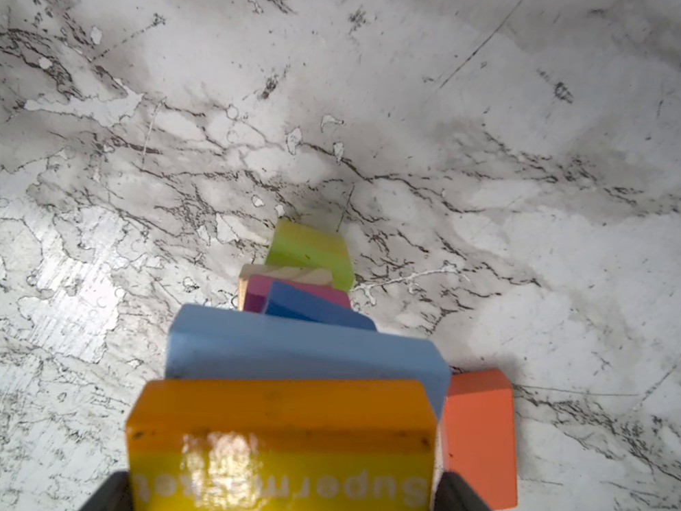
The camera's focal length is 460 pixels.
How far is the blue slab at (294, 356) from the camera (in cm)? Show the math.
Actual size ≈ 6.0 cm
Edges: (169, 337), (450, 381)
Apparent size = √((450 − 169)² + (381 − 337)²) = 284 px
Distance = focal length × actual size / apparent size = 460 × 6.0 / 284 = 9.7 cm
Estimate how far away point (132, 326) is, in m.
0.211
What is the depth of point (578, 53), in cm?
17.7
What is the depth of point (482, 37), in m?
0.176
